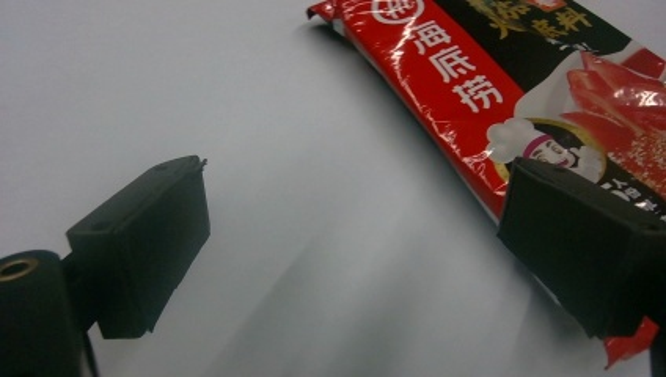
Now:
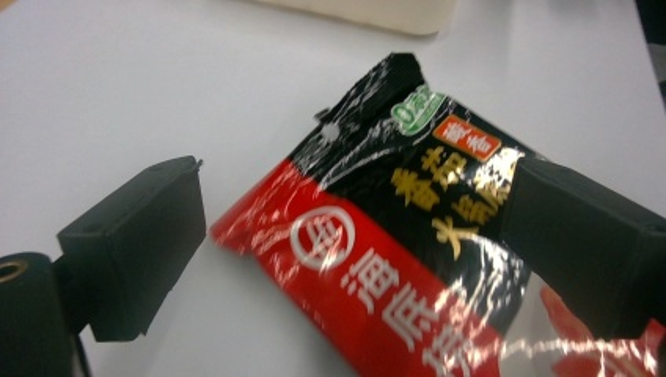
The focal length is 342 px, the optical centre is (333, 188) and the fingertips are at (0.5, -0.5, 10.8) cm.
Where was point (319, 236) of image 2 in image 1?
[395, 6]
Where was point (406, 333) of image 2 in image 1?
[445, 71]
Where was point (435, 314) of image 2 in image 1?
[473, 67]
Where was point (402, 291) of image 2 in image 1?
[451, 48]
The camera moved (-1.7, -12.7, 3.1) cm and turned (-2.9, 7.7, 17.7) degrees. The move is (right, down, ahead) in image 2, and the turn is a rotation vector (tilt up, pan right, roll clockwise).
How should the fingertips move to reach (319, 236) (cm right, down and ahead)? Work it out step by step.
In image 1: (395, 6)
Lens distortion: small
Corrected for the turn = (395, 6) rotated by (2.9, -7.7, -17.7) degrees = (288, -19)
Shift in y = -19 - 236 = -255 px
Pixels from centre = -19 - 188 = -207 px
Depth = (focal length * move down - pixels from centre * move ahead) / shift = (342 * (-12.7) - (-207) * 3.1) / (-255) = (-4343.4 - (-641.7)) / (-255) = -3701.7 / (-255) = 14.5 cm
Right of the camera = (x - centre x) * depth / focal length = (319 - 333) * 14.5 / 342 = -0.6 cm
Down from the camera = (y - centre y) * depth / focal length = (236 - 188) * 14.5 / 342 = 2.0 cm
Offset = (right, down, depth) - fingertips = (-0.6, 2.0, 14.5) - (0.5, -0.5, 10.8) = (-1.1, 2.5, 3.7) cm
Between the fingers? no
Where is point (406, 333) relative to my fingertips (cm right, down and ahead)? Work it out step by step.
In image 1: (445, 71)
Lens distortion: small
Corrected for the turn = (445, 71) rotated by (2.9, -7.7, -17.7) degrees = (356, 33)
Shift in y = 33 - 333 = -300 px
Pixels from centre = 33 - 188 = -155 px
Depth = (focal length * move down - pixels from centre * move ahead) / shift = (342 * (-12.7) - (-155) * 3.1) / (-300) = (-4343.4 - (-480.5)) / (-300) = -3862.9 / (-300) = 12.9 cm
Right of the camera = (x - centre x) * depth / focal length = (406 - 333) * 12.9 / 342 = 2.8 cm
Down from the camera = (y - centre y) * depth / focal length = (333 - 188) * 12.9 / 342 = 5.5 cm
Offset = (right, down, depth) - fingertips = (2.8, 5.5, 12.9) - (0.5, -0.5, 10.8) = (2.3, 6.0, 2.1) cm
Between the fingers? no
